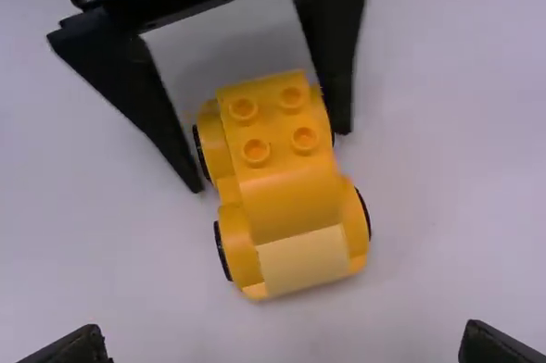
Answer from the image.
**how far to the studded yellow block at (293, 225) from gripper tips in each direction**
0.3 cm right, 1.5 cm up, 3.8 cm forward

